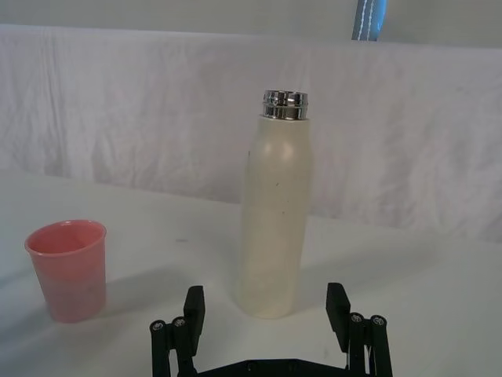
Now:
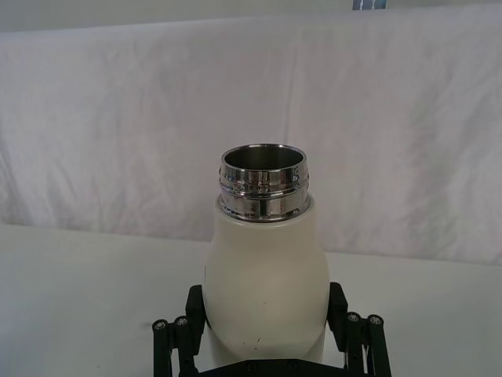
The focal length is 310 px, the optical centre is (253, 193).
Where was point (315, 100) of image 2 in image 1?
[317, 101]
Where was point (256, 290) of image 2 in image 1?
[282, 152]
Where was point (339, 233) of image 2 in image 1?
[326, 208]
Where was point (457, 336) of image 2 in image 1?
[401, 264]
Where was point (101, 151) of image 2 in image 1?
[144, 126]
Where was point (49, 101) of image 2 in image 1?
[109, 82]
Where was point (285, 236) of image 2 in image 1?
[299, 127]
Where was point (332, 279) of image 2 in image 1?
[317, 230]
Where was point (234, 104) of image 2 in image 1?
[255, 97]
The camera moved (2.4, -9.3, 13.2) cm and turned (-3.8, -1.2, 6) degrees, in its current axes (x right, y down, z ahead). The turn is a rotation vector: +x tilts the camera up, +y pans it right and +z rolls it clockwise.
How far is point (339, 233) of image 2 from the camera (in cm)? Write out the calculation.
In image 1: (326, 208)
Lens distortion: small
Without the rotation = (326, 208) rotated by (3.8, 1.2, -6) degrees = (333, 179)
Disparity in y = 179 - 233 = -54 px
Pixels from centre = 179 - 193 = -14 px
Depth = (focal length * move down - pixels from centre * move ahead) / disparity = (310 * (-9.3) - (-14) * 13.2) / (-54) = (-2883 - (-184.8)) / (-54) = -2698.2 / (-54) = 50.0 cm
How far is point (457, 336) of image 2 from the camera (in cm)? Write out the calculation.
In image 1: (401, 264)
Lens distortion: small
Without the rotation = (401, 264) rotated by (3.8, 1.2, -6) degrees = (413, 227)
Disparity in y = 227 - 336 = -109 px
Pixels from centre = 227 - 193 = 34 px
Depth = (focal length * move down - pixels from centre * move ahead) / disparity = (310 * (-9.3) - 34 * 13.2) / (-109) = (-2883 - 448.8) / (-109) = -3331.8 / (-109) = 30.6 cm
